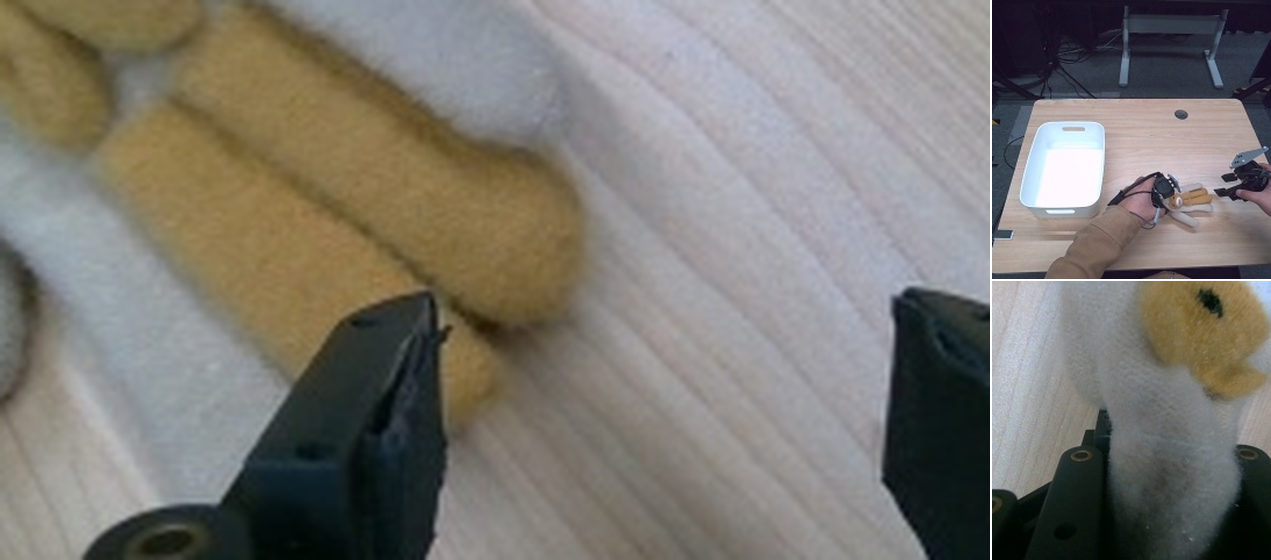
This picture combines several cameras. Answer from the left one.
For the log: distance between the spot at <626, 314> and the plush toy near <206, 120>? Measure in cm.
The distance is about 7.5 centimeters.
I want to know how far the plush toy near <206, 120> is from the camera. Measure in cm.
15.7 centimeters or so.
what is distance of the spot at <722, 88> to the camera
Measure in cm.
It's 16.8 centimeters away.
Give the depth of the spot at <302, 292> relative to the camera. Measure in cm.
The spot at <302, 292> sits about 14.9 centimeters away.
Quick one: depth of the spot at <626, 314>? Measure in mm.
I'd estimate 159 millimeters.
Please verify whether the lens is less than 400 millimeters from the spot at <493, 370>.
yes
